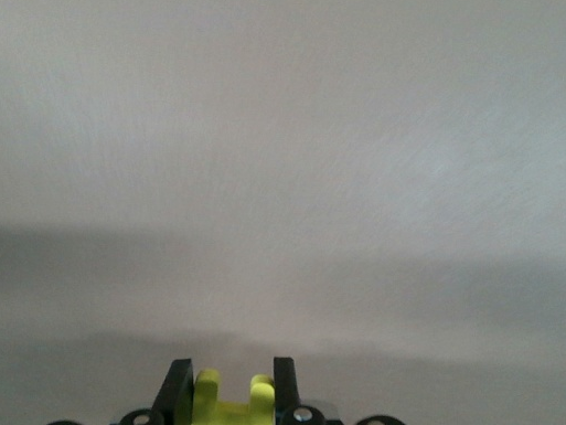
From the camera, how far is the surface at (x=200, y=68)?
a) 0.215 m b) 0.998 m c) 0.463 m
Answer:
a
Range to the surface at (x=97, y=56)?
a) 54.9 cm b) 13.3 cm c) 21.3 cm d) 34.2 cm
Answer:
c
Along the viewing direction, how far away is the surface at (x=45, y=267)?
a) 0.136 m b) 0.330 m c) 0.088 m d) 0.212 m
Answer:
d
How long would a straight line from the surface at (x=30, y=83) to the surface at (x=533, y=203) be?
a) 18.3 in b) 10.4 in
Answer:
b
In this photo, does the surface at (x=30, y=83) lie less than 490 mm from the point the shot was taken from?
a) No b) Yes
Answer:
b
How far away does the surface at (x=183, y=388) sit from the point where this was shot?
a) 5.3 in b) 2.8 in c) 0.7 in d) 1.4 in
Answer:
a
